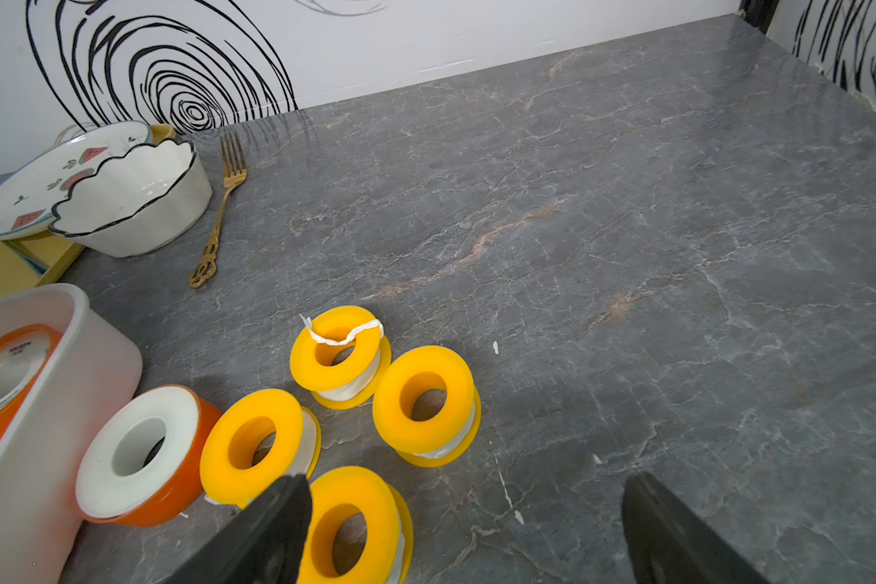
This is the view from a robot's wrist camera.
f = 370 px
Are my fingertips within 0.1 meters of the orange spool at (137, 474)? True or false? false
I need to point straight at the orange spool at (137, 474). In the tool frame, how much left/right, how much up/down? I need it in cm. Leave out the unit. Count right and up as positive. [-18.3, -9.3]
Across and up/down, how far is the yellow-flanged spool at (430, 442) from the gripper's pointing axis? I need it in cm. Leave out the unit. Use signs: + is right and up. [-1.9, -6.4]
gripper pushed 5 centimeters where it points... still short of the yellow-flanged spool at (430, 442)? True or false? true
